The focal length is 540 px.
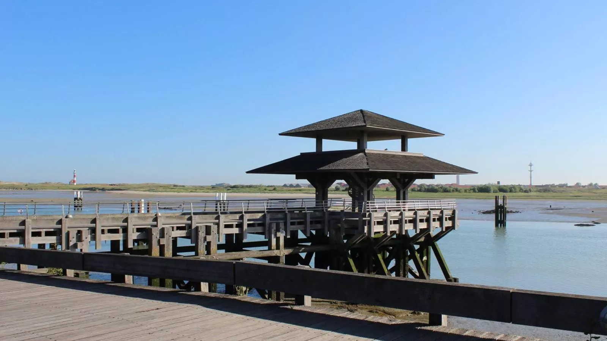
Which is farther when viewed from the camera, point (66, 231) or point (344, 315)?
point (66, 231)

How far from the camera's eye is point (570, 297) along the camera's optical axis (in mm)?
6652

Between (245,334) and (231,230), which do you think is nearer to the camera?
(245,334)

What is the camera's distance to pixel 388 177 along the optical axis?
94.8ft

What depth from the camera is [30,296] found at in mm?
9773

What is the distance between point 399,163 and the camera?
2778 centimetres

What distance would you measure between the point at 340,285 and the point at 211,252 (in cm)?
1380

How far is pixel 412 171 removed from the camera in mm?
27125

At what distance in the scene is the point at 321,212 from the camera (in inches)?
993

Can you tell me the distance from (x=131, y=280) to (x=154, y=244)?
667 cm

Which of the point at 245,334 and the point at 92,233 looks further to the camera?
the point at 92,233

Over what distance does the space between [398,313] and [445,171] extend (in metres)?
9.66

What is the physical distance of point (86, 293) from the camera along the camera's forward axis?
10016 millimetres

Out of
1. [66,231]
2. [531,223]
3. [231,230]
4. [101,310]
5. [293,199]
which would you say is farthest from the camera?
[531,223]

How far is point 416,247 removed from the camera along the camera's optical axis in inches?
1606

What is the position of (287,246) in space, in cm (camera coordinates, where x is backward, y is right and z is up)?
(-2561, -77, -364)

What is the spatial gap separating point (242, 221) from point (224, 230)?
1.00 metres

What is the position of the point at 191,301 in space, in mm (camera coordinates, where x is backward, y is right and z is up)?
(-9195, -1922, -2239)

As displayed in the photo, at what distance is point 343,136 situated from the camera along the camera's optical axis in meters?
31.1

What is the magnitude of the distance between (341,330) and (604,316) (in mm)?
3186

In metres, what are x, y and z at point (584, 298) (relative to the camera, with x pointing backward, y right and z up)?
(-6.60, 3.45, -1.58)

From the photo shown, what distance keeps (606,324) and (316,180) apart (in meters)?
23.6

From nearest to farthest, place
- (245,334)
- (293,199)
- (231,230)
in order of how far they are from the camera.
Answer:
(245,334) → (231,230) → (293,199)
